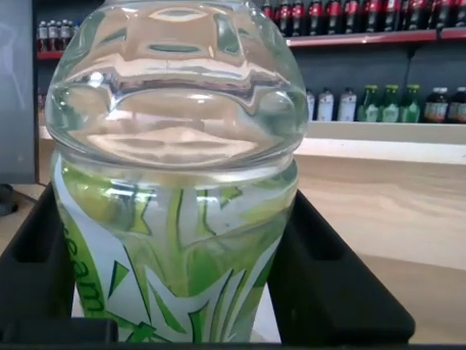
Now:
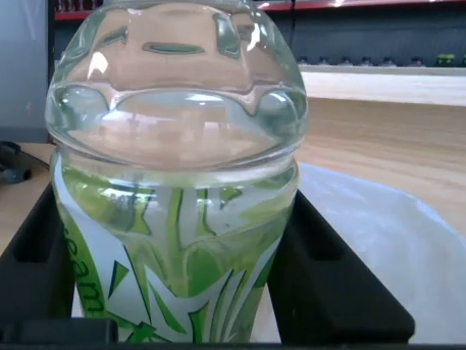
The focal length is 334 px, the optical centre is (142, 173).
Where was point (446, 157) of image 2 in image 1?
[313, 179]
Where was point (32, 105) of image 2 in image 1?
[22, 156]
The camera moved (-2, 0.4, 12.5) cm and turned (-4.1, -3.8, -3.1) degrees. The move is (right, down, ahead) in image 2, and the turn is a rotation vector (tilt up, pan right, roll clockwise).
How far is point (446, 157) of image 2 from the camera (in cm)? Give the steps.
In image 1: (313, 179)
Lens distortion: small
Without the rotation = (313, 179) rotated by (4.1, 3.8, 3.1) degrees = (342, 165)
Parallax in x = 342 - 446 = -104 px
Pixels from centre = 342 - 142 = 200 px
Depth = (focal length × move right - pixels from centre × move ahead) / parallax = (334 × (-2) - 200 × 12.5) / (-104) = (-668 - 2500) / (-104) = -3168 / (-104) = 30.5 cm
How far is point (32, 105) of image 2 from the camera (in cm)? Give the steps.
In image 1: (22, 156)
Lens distortion: small
Without the rotation = (22, 156) rotated by (4.1, 3.8, 3.1) degrees = (47, 127)
Parallax in y = 127 - 105 = 22 px
Pixels from centre = 127 - 173 = -46 px
Depth = (focal length × move down - pixels from centre × move ahead) / parallax = (334 × 0.4 - (-46) × 12.5) / 22 = (133.6 - (-575)) / 22 = 708.6 / 22 = 32.2 cm
